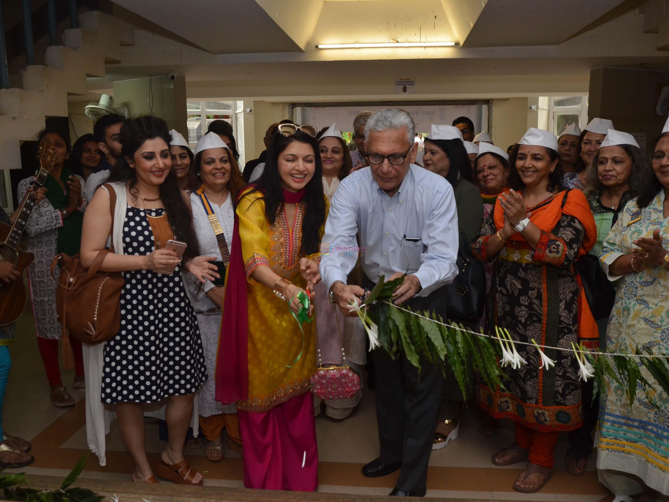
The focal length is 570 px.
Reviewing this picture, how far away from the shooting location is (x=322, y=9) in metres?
6.81

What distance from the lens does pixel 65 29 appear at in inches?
216

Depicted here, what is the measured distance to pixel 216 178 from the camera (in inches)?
120

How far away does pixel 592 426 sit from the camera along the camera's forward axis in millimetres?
2893

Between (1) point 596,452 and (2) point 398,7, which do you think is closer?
(1) point 596,452

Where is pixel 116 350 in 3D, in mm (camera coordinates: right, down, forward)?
(-947, 434, 2507)

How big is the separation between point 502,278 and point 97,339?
1878 mm

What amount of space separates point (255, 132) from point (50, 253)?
11.3 m

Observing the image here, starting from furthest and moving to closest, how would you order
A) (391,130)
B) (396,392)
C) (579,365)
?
(396,392), (391,130), (579,365)

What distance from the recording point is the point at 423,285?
219 cm

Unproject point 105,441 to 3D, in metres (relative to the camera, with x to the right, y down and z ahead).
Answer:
(-1.09, 0.91, 2.74)

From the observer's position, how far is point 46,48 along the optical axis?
17.6 feet

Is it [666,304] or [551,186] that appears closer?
[666,304]

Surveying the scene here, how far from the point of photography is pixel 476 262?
2.92 m

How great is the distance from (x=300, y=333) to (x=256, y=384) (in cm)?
30

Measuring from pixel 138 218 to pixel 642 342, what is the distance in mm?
2198

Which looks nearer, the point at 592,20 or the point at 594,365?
the point at 594,365

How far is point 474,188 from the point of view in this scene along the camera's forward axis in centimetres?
316

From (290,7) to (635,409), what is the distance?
4604 mm

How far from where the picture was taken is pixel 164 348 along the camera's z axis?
2572mm

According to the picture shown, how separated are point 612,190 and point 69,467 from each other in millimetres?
3200

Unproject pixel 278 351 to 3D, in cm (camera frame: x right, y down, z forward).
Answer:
(-25, 46, 260)

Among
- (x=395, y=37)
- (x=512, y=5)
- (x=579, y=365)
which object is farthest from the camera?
(x=395, y=37)
